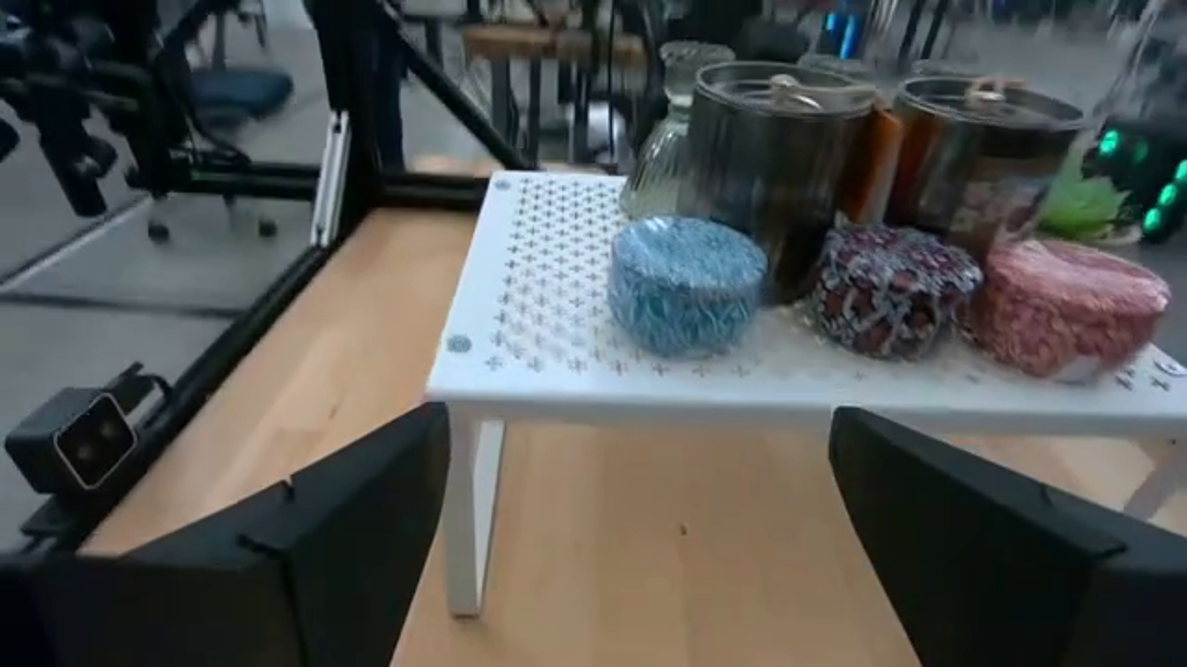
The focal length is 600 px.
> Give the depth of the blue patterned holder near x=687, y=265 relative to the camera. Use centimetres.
22.7 cm
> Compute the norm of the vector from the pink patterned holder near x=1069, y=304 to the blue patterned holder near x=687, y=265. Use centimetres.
14.3 cm
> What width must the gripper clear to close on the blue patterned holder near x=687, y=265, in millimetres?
58 mm
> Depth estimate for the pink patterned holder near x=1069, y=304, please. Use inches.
8.7 in
